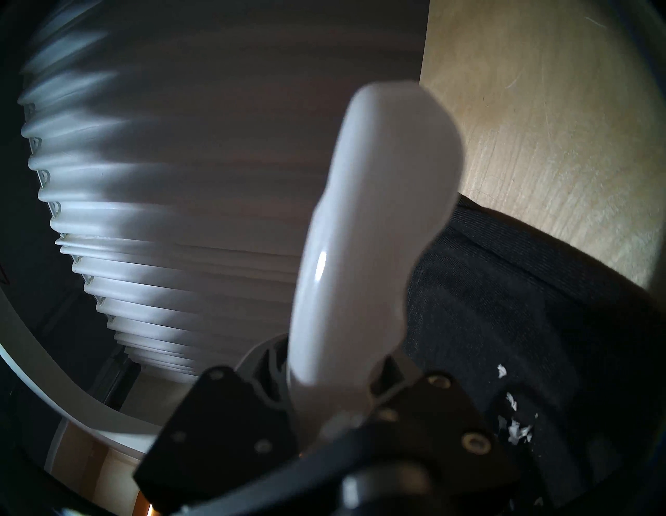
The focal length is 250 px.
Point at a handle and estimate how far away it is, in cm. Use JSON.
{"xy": [387, 201], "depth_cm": 6.4}
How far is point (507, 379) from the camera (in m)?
0.14
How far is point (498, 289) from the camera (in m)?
0.15
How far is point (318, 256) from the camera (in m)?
0.07
